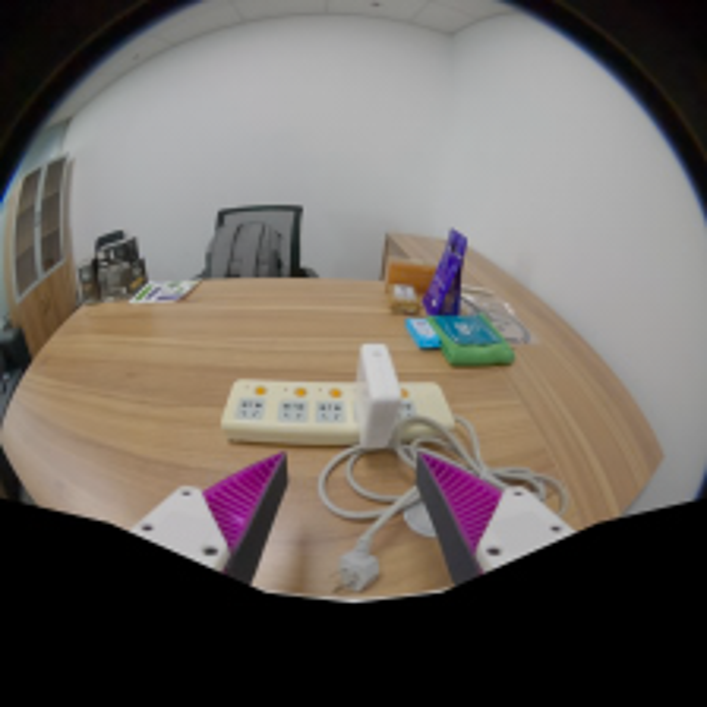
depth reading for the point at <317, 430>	288 mm
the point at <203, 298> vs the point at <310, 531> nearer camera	the point at <310, 531>
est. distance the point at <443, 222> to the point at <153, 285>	1655 mm
